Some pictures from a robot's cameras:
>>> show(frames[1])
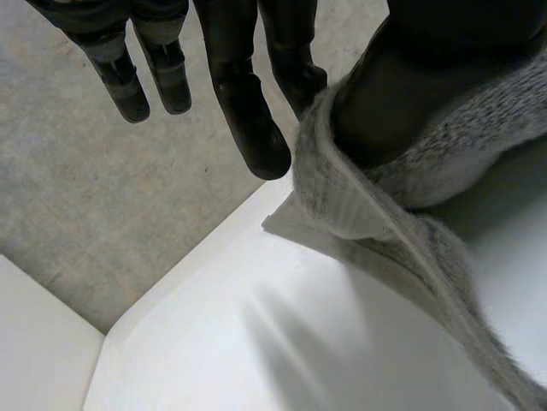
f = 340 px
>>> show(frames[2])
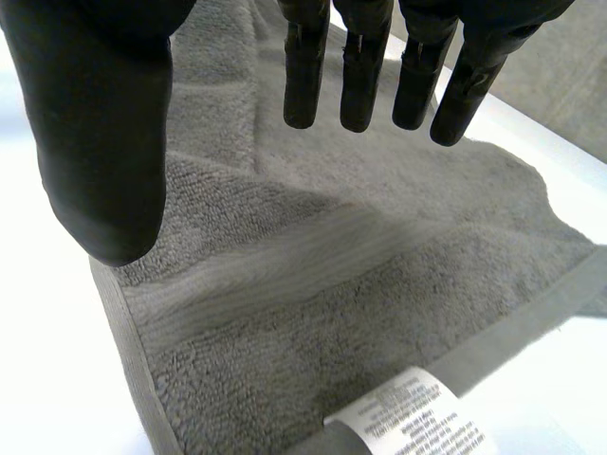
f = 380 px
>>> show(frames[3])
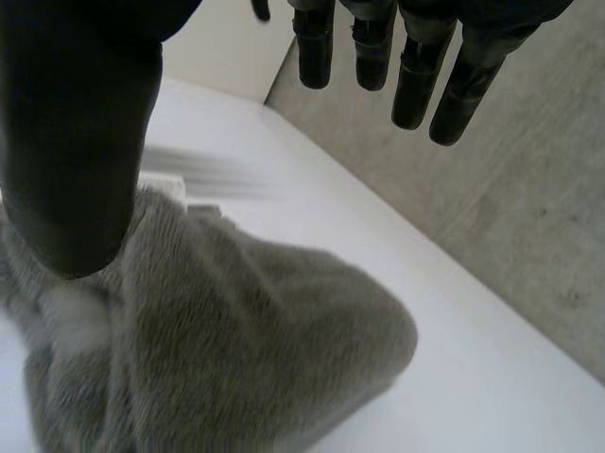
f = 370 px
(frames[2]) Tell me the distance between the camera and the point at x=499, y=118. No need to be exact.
60 cm
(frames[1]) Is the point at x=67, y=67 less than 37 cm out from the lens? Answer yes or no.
no
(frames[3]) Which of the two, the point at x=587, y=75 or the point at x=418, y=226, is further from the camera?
the point at x=418, y=226
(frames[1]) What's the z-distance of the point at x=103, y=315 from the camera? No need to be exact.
64 cm
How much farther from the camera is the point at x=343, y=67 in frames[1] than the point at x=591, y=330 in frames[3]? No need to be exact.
19 cm
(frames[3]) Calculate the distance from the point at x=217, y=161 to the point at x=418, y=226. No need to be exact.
40 cm
